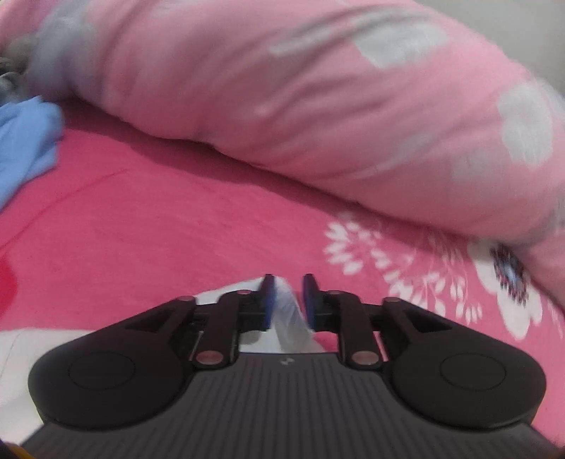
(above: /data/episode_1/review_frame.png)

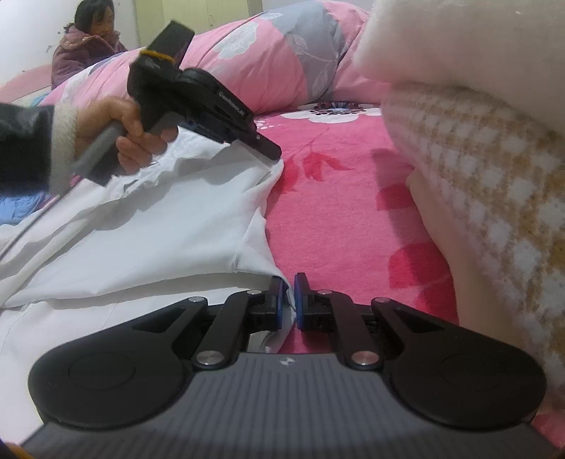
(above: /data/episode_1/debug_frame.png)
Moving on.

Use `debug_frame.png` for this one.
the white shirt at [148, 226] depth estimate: 7.2 in
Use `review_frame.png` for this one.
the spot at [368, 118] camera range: 6.5 in
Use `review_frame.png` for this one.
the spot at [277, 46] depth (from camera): 5.7 in
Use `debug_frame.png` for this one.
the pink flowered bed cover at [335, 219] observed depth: 7.9 in
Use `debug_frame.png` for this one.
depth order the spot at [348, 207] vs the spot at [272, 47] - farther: The spot at [272, 47]
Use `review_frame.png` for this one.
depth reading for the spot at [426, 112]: 6.1 in
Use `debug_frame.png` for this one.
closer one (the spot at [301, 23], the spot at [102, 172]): The spot at [102, 172]
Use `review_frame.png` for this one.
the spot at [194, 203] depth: 7.9 in
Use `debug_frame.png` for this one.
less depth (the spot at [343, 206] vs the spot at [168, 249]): The spot at [168, 249]
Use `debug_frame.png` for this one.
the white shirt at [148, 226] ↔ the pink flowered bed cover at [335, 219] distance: 5.7 in
